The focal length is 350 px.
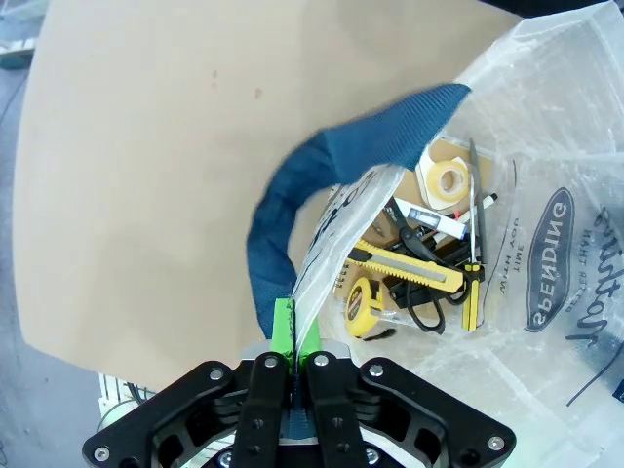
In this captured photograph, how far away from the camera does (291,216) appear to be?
1.289 ft

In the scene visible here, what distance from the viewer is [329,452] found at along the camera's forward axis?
0.234 feet

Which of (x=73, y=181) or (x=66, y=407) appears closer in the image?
(x=73, y=181)

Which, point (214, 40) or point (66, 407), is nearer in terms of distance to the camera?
point (214, 40)

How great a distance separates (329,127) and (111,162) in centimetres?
27.1

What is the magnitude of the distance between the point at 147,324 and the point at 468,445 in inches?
16.95

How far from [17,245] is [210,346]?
332mm

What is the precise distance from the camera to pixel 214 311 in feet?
1.379

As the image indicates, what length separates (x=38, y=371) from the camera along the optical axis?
1.391 m

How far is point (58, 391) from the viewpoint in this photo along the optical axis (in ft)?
4.612

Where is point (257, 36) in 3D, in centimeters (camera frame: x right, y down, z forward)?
(-5.5, -24.3, 37.0)

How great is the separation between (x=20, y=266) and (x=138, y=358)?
0.232m

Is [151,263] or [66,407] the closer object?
[151,263]

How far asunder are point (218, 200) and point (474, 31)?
0.393 meters

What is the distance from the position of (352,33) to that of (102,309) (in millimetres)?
475

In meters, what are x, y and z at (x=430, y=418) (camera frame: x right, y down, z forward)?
(0.035, 0.049, 0.085)

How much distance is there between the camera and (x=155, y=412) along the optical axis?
85mm

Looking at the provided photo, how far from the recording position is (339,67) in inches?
14.88

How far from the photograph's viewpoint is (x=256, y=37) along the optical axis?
1.215 feet

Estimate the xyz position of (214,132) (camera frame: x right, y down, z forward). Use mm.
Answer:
(-103, -126, 388)

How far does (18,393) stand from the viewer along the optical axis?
141.2cm
